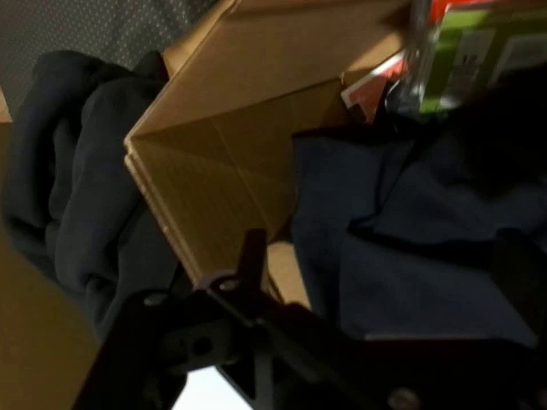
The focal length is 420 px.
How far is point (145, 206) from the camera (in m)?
0.446
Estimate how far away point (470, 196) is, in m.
0.251
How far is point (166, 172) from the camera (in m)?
0.261
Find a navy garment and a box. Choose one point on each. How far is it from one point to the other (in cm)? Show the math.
Navy garment: pixel (82, 228), depth ≈ 43.9 cm
Box: pixel (260, 61), depth ≈ 24.7 cm
Gap in the image plane ≈ 23.3 cm
Depth gap = 43.9 - 24.7 = 19.2 cm
Distance = √(gap in the image plane² + depth gap²) = √(23.3² + 19.2²) = 30.2 cm
